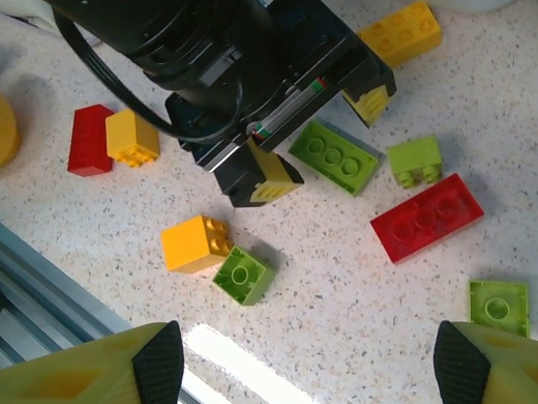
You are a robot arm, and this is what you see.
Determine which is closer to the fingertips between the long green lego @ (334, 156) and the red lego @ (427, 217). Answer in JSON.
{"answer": "red lego"}
